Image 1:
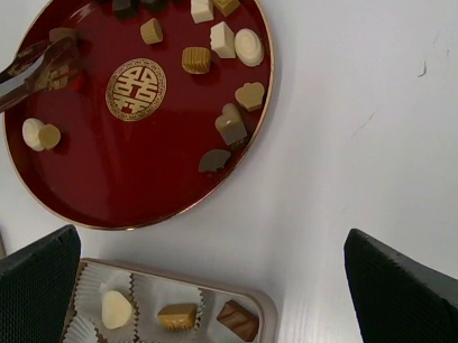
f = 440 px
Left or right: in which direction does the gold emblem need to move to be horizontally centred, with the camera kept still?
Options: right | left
right
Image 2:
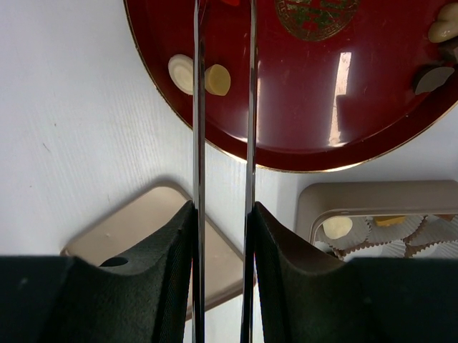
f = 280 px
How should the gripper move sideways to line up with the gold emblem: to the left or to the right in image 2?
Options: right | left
right
